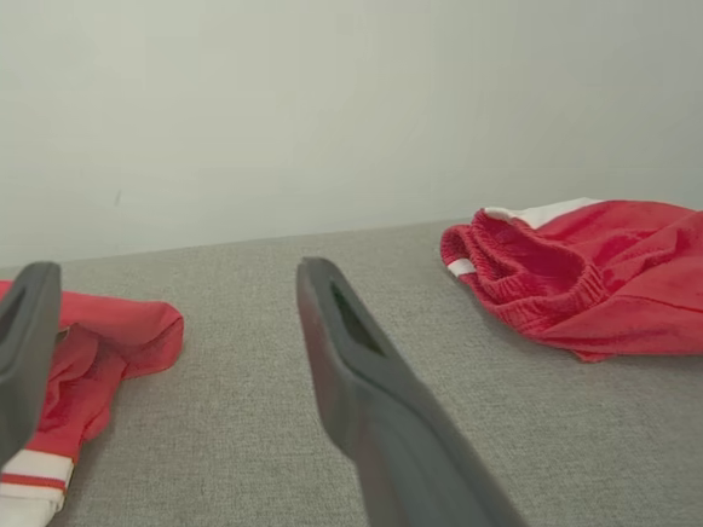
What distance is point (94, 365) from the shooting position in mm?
285

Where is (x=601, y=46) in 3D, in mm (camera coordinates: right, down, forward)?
(237, -212, 643)

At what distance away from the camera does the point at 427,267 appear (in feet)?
1.426

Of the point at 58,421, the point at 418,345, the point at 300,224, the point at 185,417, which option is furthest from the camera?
the point at 300,224

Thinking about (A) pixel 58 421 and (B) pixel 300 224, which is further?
(B) pixel 300 224

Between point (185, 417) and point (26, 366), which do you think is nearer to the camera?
point (26, 366)

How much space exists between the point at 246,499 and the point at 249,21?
0.465 metres

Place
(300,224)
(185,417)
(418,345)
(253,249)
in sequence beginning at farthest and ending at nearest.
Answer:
(300,224) → (253,249) → (418,345) → (185,417)

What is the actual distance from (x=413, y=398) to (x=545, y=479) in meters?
0.212

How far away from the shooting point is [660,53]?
656 mm

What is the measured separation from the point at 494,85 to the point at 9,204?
0.525 meters

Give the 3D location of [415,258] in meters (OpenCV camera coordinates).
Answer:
(0.044, -0.005, 0.452)

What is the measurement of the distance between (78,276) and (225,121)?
0.794 ft

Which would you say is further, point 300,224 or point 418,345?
point 300,224

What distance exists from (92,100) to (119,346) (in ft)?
1.217

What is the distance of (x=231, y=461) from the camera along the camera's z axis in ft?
0.879

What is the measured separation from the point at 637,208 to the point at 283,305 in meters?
0.231

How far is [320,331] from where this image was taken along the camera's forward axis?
9.8 cm

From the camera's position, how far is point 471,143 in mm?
658

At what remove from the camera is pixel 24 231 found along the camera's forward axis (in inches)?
23.77

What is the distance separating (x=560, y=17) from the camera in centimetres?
62.4

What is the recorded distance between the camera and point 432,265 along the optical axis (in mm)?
439

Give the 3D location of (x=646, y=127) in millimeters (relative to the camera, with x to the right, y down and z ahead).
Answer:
(292, -139, 685)
